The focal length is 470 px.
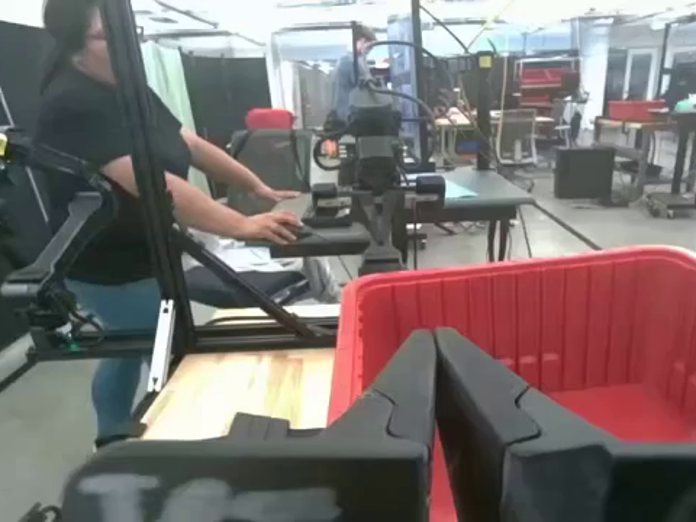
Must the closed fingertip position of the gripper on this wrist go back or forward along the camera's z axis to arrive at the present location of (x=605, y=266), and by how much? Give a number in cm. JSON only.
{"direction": "forward", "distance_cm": 47.0}

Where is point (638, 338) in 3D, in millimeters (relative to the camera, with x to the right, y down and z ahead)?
(391, 105, 598)

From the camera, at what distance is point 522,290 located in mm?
590

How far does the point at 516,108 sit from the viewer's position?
491.4cm

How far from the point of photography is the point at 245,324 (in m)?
0.94

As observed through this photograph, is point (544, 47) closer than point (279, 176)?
No

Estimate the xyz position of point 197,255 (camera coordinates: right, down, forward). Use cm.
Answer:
(-26.0, -0.9, 84.5)

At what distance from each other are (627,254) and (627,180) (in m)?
5.01

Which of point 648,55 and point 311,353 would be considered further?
point 648,55

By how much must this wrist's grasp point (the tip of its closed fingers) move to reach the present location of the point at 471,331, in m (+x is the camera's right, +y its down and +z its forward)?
(0.143, 0.073, 0.497)

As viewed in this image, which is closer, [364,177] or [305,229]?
[364,177]

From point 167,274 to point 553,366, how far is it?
0.64 m

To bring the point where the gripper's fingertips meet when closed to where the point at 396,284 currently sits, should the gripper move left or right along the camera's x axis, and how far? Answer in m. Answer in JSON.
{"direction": "right", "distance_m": 0.043}

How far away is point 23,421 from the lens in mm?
2241

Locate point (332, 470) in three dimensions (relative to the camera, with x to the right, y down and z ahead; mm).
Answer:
(-1, 16, 36)

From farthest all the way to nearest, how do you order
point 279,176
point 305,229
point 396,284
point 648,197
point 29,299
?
point 648,197, point 279,176, point 305,229, point 29,299, point 396,284

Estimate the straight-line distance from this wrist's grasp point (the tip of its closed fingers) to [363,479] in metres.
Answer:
0.07

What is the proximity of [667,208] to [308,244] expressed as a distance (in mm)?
4357

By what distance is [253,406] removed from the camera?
2.353ft

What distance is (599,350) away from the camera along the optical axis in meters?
0.60

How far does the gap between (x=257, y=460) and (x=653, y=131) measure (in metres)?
5.51

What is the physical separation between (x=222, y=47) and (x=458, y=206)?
4.13 meters

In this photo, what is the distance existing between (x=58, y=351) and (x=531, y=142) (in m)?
4.92

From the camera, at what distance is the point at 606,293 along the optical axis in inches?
23.07

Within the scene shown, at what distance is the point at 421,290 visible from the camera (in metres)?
0.59

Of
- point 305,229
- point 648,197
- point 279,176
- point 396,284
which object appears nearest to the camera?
point 396,284

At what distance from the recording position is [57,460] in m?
1.97
